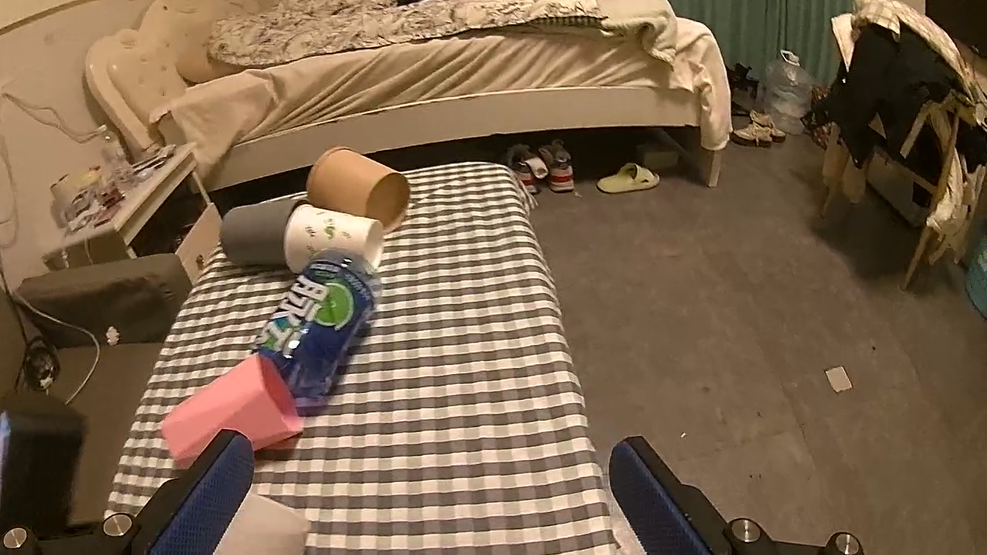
versus the pink block @ (x=250, y=401), the bedside stand @ (x=188, y=213) in camera depth: farther
In image terms, the vertical direction the pink block @ (x=250, y=401) must move to reach the white cup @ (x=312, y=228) is up.
Distance to the camera of the pink block @ (x=250, y=401), compared with the white cup: closer.
the depth move for the blue bottle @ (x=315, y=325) to reach the bedside stand @ (x=188, y=213), relative to the camera, is farther
With the camera unmoved, the horizontal direction the pink block @ (x=250, y=401) must move in to be centred is right.
Along the image's vertical axis, the white cup is displaced from the blue bottle in this direction: up.
Vertical direction in the photo, the bedside stand @ (x=188, y=213) to the pink block @ (x=250, y=401): down.
